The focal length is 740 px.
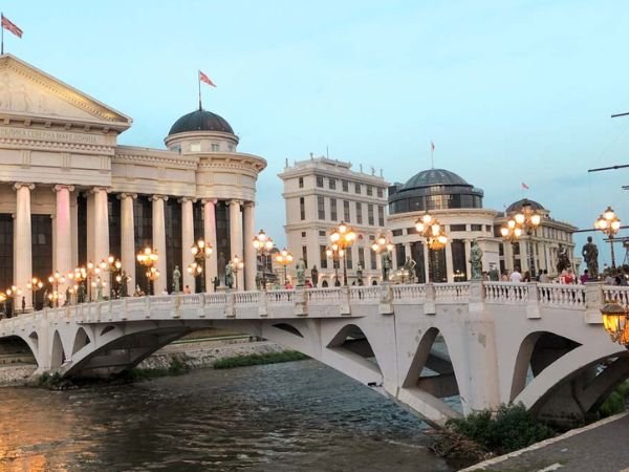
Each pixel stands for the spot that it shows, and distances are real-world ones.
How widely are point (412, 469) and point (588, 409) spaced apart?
22.4ft

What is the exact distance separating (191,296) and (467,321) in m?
17.4

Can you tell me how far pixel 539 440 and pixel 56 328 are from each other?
3904 cm

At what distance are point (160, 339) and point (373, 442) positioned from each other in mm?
25399

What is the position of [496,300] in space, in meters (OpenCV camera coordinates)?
(5.80, 2.06, 23.86)

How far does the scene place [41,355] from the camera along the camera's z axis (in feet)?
178

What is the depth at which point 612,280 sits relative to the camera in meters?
25.6

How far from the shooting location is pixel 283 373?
55.5 m

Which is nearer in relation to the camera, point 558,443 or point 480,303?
point 558,443

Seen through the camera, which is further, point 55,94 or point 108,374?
point 55,94

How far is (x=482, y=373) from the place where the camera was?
23919mm

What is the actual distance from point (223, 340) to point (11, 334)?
721 inches

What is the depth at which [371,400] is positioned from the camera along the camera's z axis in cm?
3921

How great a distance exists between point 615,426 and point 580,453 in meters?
3.43

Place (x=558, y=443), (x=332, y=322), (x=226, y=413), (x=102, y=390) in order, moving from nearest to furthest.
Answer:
1. (x=558, y=443)
2. (x=332, y=322)
3. (x=226, y=413)
4. (x=102, y=390)

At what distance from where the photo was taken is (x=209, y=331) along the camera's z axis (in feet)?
227

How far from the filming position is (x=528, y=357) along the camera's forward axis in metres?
23.8

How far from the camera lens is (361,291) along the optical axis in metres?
28.9

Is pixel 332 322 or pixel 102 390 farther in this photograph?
pixel 102 390

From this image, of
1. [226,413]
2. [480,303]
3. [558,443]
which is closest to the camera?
[558,443]

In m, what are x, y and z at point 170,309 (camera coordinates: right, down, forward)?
(-7.62, 3.91, 38.50)

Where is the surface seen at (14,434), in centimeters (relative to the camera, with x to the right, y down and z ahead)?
(-1402, 928, 3367)

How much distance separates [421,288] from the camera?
26.6 meters
